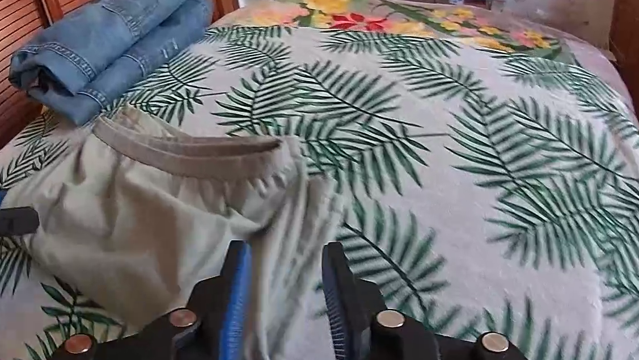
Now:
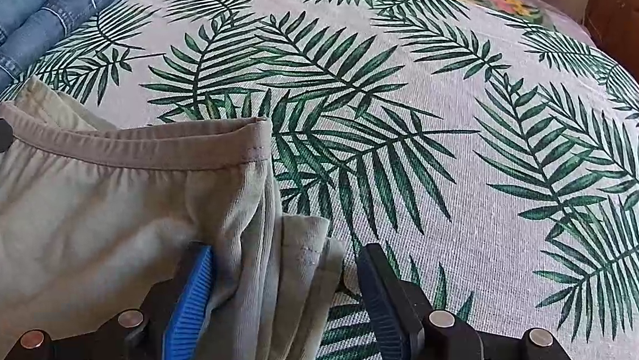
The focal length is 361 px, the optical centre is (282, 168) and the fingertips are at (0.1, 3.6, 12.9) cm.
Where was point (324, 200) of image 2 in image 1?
[336, 178]
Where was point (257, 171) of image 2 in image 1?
[286, 173]
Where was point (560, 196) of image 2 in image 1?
[513, 173]
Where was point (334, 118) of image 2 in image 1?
[346, 130]
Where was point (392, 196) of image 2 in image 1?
[382, 175]
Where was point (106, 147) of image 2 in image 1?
[178, 161]
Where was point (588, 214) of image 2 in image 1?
[539, 185]
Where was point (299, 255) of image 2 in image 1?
[316, 213]
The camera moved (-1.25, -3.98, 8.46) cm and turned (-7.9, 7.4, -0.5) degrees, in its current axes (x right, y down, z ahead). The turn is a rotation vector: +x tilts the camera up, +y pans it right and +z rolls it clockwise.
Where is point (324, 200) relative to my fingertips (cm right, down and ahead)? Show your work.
Same point in image 1: (336, 178)
Lens distortion: small
With the camera's turn undone = (336, 178) rotated by (7.9, -7.4, 0.5) degrees = (289, 128)
Shift in y = 128 − 200 = -72 px
Pixels from centre = 128 − 168 = -40 px
Depth = (focal length × move down − pixels from centre × move ahead) / shift = (361 × (-3.98) − (-40) × 8.46) / (-72) = (-1436.78 − (-338.4)) / (-72) = -1098.38 / (-72) = 15.3 cm
Right of the camera = (x − centre x) × depth / focal length = (324 − 282) × 15.3 / 361 = 1.8 cm
Down from the camera = (y − centre y) × depth / focal length = (200 − 168) × 15.3 / 361 = 1.4 cm
From the fingertips = (right, down, depth) − fingertips = (1.8, 1.4, 15.3) − (0.1, 3.6, 12.9) = (1.7, -2.2, 2.4) cm
Between the fingers? no
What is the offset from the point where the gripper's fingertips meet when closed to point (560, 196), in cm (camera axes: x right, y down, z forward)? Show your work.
Same point in image 1: (513, 173)
Lens distortion: too large to triangulate
Depth by eye ≈ 14.3 cm
Right of the camera ≈ 14.2 cm
Down from the camera ≈ 1.4 cm
From the fingertips = (right, down, depth) − fingertips = (14.2, 1.4, 14.3) − (0.1, 3.6, 12.9) = (14.1, -2.2, 1.4) cm
Between the fingers? no
